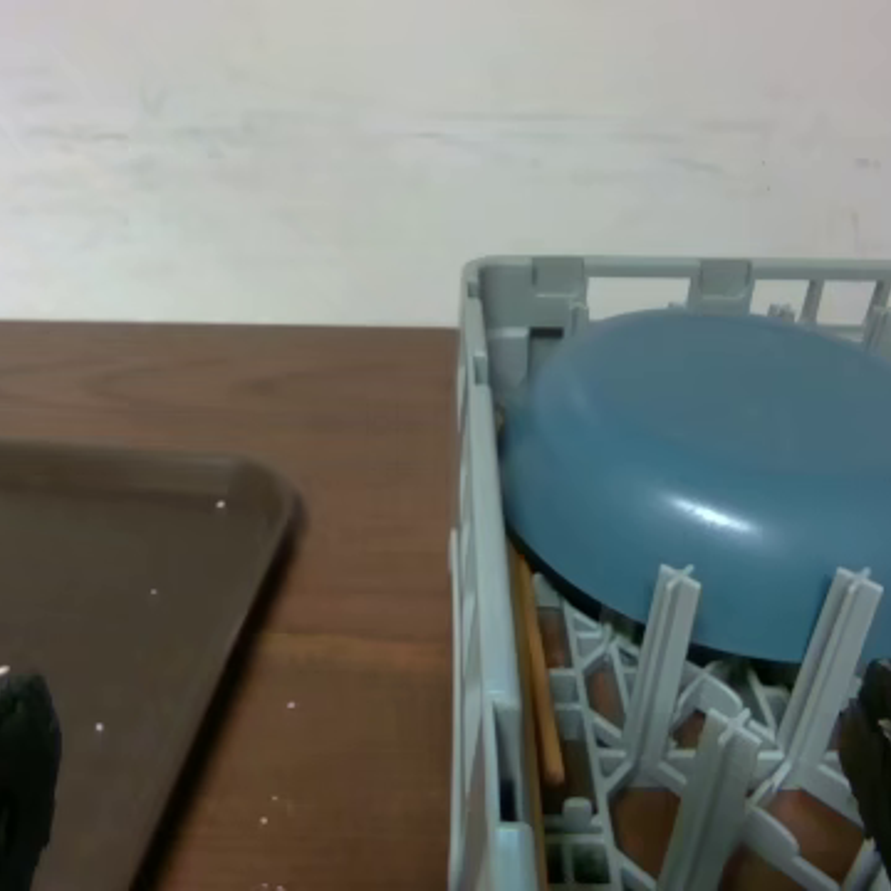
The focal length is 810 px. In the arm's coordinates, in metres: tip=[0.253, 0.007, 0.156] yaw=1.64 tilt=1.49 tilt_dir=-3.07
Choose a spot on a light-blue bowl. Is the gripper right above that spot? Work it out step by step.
Light-blue bowl: pixel (728, 446)
Where the gripper would land: below the picture
Error right in the picture ≈ 0.098 m
Error up in the picture ≈ 0.177 m
Picture right, in the arm's axes = (cos(yaw), sin(yaw)) = (cos(1.64), sin(1.64)) = (-0.069, 0.998)
Picture up, in the arm's axes = (-sin(yaw), cos(yaw)) = (-0.998, -0.069)
Move = error right · picture right + error up · picture up = 0.098 · (-0.069, 0.998) + 0.177 · (-0.998, -0.069) = (-0.183, 0.086) m
Target = tip + move = (0.253, 0.007) + (-0.183, 0.086) = (0.070, 0.093) m
Distance to move = √((-0.183)² + 0.086²) = 0.202 m
Lined up (within 0.02 m)? 0.202 ≥ 0.02, so no
